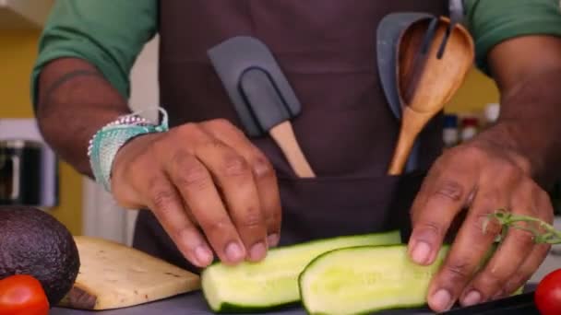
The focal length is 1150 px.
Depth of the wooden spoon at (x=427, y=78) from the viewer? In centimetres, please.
114.9
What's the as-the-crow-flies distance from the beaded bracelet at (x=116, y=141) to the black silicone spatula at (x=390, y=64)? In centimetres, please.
32.8
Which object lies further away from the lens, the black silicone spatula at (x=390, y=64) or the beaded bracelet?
black silicone spatula
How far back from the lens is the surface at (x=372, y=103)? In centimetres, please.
123.8
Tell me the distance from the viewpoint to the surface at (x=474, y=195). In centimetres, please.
95.2
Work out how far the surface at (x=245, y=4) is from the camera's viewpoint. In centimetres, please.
123.9
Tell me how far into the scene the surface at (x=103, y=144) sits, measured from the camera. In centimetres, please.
103.6
